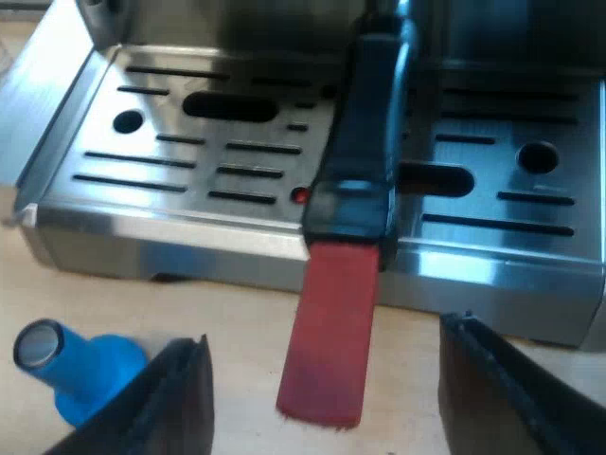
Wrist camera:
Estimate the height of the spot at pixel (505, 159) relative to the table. 55 millimetres
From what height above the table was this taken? 298 millimetres
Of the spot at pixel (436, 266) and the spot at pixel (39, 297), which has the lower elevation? the spot at pixel (39, 297)
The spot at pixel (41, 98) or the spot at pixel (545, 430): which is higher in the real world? the spot at pixel (545, 430)
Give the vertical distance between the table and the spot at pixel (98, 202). 57 millimetres
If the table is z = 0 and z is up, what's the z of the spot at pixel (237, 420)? 0 millimetres
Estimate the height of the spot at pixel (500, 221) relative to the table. 56 millimetres
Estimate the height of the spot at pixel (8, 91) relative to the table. 50 millimetres
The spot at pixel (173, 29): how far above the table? 69 millimetres
